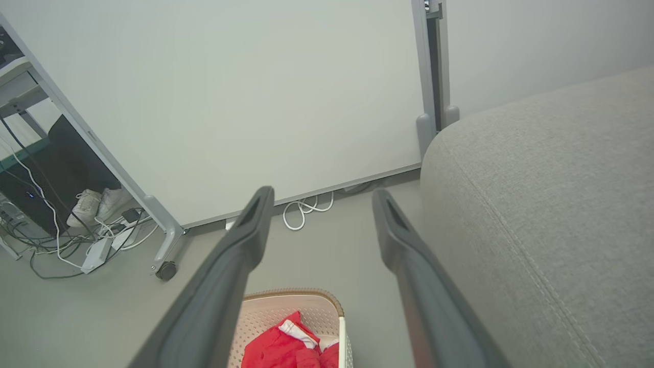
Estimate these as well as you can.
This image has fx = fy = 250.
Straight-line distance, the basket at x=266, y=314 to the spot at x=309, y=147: 46.4 centimetres.
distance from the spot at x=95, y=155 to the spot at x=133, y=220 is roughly 50.3 centimetres
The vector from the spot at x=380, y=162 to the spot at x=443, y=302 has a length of 76.5 centimetres.
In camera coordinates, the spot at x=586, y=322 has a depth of 16.5 centimetres.
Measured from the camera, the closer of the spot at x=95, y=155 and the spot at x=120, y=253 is the spot at x=120, y=253.
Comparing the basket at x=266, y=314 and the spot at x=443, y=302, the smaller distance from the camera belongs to the spot at x=443, y=302.
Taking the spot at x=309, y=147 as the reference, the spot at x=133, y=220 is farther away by 46.8 centimetres.
